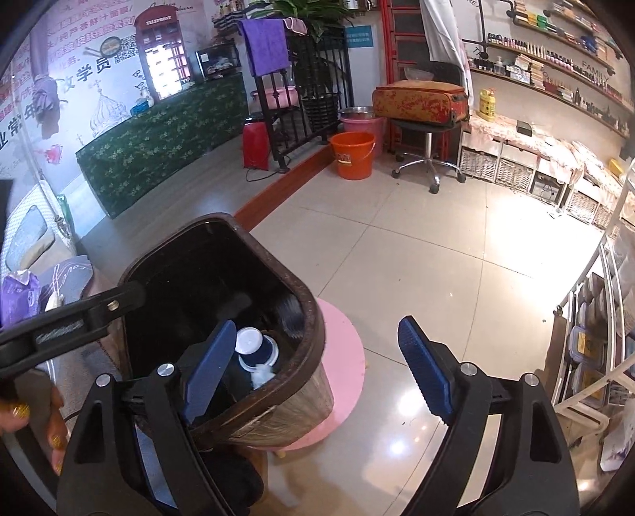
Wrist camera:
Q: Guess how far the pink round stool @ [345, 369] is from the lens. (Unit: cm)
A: Estimated at 43 centimetres.
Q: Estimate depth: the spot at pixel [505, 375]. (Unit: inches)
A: The spot at pixel [505, 375] sits about 22 inches away.
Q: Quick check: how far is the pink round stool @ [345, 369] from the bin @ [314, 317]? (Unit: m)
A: ~0.30 metres
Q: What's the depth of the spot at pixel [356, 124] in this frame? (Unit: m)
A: Somewhere near 1.48 metres.
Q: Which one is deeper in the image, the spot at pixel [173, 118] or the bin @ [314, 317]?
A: I think the spot at pixel [173, 118].
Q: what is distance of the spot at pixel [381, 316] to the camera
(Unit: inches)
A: Roughly 32 inches from the viewpoint.
